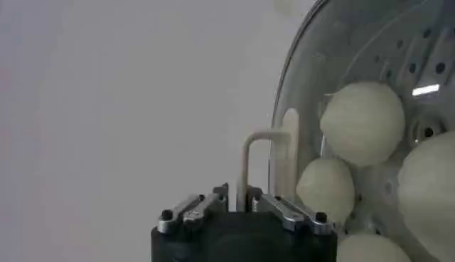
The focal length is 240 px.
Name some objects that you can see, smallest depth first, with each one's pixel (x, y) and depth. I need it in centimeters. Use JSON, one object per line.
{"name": "white steamed bun", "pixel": [426, 176], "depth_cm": 11.5}
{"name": "white steamed bun", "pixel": [362, 123], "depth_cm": 18.5}
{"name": "white steamed bun", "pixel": [326, 186], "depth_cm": 24.9}

